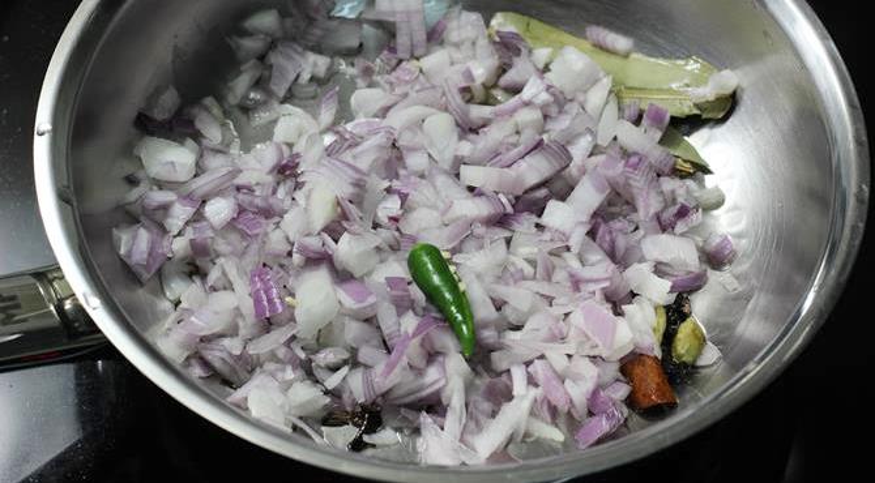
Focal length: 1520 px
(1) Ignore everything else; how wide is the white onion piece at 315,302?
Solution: 1.3 cm
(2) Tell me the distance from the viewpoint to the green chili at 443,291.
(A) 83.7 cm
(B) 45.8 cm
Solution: (B)
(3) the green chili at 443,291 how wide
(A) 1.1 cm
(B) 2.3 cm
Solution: (A)
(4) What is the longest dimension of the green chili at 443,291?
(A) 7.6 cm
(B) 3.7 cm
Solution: (B)
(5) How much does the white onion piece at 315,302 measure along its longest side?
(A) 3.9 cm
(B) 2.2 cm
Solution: (B)
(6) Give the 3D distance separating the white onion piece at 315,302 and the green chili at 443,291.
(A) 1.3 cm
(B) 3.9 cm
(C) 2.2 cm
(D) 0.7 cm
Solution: (B)
